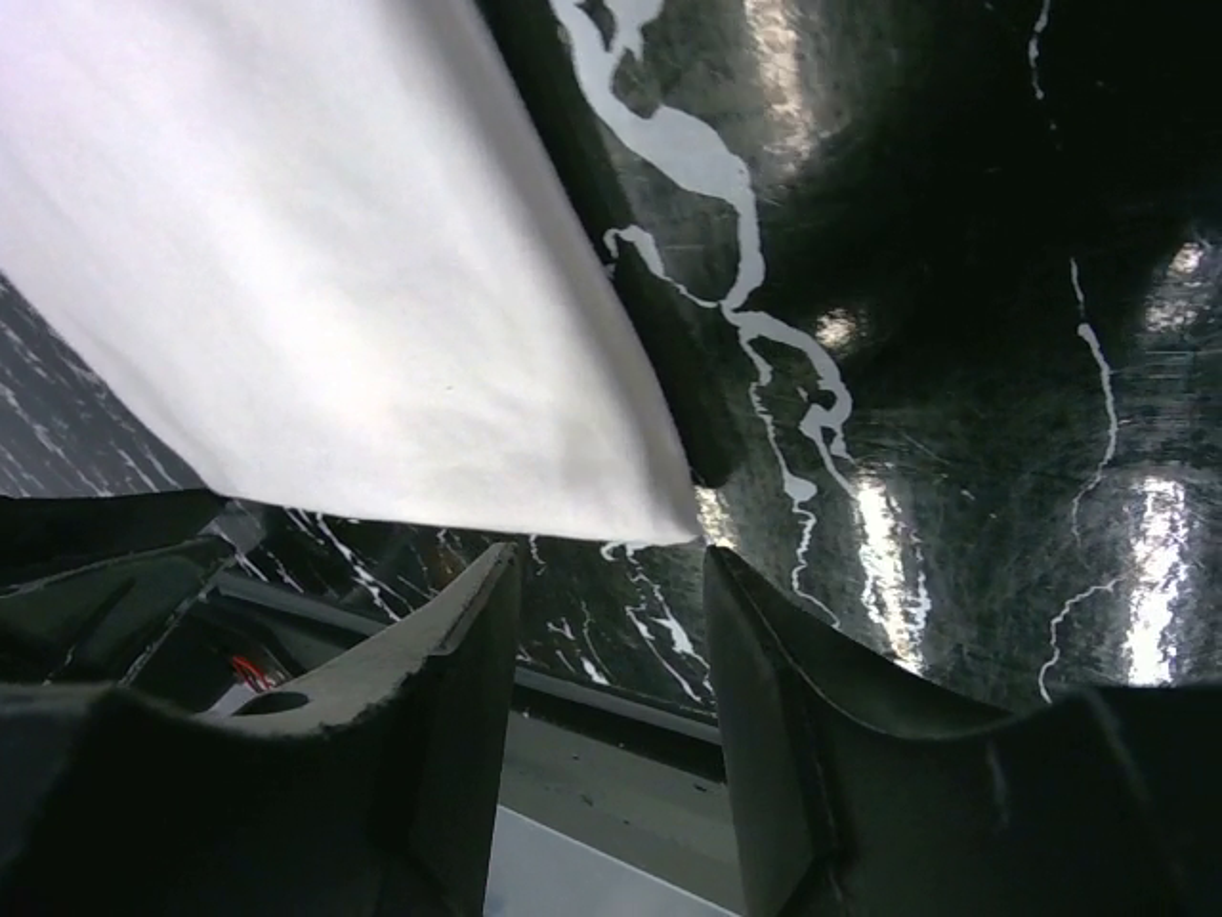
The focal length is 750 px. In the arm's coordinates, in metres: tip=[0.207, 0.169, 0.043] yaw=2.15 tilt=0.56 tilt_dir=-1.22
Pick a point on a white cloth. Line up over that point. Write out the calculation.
White cloth: pixel (291, 218)
Going straight down, the gripper lands at: (653, 509)
Gap right in the picture ≈ -0.091 m
Gap up in the picture ≈ 0.046 m
Picture right, in the arm's axes = (cos(yaw), sin(yaw)) = (cos(2.15), sin(2.15)) = (-0.547, 0.837)
Picture up, in the arm's axes = (-sin(yaw), cos(yaw)) = (-0.837, -0.547)
Move = gap right × picture right + gap up × picture up = -0.091 × (-0.547, 0.837) + 0.046 × (-0.837, -0.547) = (0.011, -0.101) m
Goal = tip + move = (0.207, 0.169) + (0.011, -0.101) = (0.218, 0.068) m
Length of the move = √(0.011² + (-0.101)²) = 0.102 m
Already lined up (within 0.02 m)? 0.102 ≥ 0.02, so no
